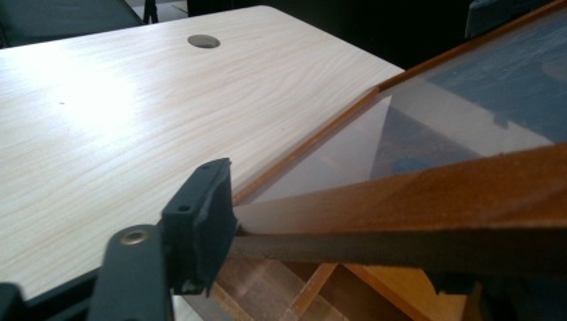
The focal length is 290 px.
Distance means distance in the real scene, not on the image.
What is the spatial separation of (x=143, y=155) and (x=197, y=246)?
0.224 meters

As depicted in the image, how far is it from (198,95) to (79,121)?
125 mm

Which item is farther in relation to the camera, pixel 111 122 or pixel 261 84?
pixel 261 84

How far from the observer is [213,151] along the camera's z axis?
287 millimetres

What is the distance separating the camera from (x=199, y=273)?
7.2 centimetres

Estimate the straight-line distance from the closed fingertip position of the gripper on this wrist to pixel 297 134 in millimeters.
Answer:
223

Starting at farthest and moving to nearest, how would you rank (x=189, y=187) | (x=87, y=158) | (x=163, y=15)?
(x=163, y=15), (x=87, y=158), (x=189, y=187)

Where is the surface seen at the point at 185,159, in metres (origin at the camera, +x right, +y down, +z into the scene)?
(-0.092, -0.001, 0.272)

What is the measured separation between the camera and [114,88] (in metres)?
0.328

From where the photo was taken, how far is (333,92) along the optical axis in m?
0.419

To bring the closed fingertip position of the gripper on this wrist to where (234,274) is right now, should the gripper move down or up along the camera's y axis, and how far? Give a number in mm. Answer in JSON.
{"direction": "down", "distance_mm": 73}

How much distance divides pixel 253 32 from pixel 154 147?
0.332 metres

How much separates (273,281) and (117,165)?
0.550ft

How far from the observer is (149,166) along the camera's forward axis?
10.19 inches

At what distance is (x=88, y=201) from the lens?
0.223m

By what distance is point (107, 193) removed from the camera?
0.231 m

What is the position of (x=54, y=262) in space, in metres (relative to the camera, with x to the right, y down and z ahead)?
(-0.149, 0.066, 0.187)

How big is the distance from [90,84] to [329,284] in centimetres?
32.7

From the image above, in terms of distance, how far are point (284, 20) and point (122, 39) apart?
1.033 ft

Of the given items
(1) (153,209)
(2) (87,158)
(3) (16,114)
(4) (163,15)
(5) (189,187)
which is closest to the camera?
(5) (189,187)

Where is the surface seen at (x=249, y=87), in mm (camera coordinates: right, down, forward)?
(-45, -97, 384)

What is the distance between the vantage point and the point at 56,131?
0.871 ft

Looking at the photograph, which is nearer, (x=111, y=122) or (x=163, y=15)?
(x=111, y=122)

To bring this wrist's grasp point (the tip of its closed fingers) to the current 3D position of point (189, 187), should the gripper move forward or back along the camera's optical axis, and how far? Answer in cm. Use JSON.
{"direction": "back", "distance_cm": 3.2}

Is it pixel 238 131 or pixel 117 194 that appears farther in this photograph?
pixel 238 131

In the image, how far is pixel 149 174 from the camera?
25.3 centimetres

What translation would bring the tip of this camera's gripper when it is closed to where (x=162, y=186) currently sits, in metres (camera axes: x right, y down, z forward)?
(-0.113, 0.014, 0.133)
